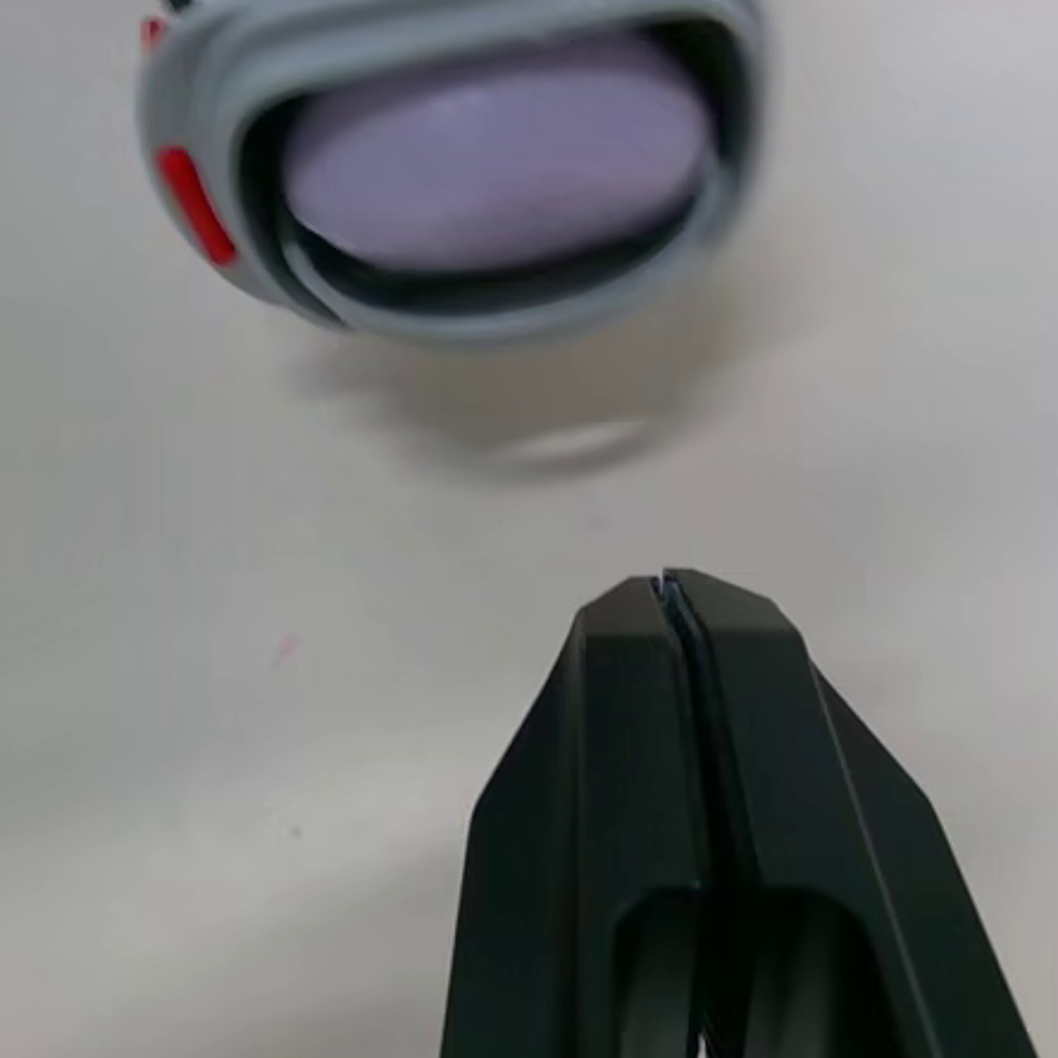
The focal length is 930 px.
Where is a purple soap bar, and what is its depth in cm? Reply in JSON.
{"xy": [503, 160], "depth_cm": 10.7}
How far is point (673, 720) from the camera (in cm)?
6.7
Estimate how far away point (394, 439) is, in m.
0.160
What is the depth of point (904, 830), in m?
0.064
